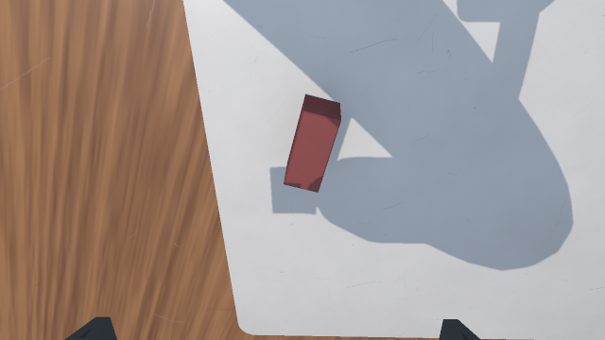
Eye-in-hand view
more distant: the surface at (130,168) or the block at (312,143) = the surface at (130,168)
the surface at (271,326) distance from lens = 33.7 cm
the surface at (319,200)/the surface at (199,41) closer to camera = the surface at (199,41)
